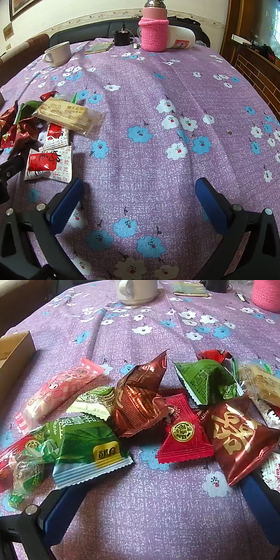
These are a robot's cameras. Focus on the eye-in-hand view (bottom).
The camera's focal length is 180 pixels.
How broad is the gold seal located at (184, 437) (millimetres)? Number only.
14
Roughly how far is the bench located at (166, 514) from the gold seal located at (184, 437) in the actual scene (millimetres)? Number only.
49
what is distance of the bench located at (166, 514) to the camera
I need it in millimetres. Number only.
100
